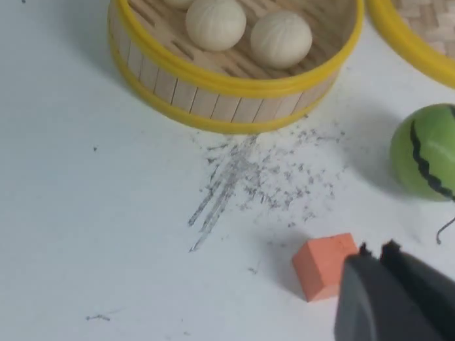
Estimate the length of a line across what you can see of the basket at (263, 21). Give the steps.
True size ≈ 21.2 cm
Edges: (108, 21), (362, 21)
Apparent size = 362 − 108 = 254 px
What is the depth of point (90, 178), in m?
0.480
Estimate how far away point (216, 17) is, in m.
0.491
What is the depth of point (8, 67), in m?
0.532
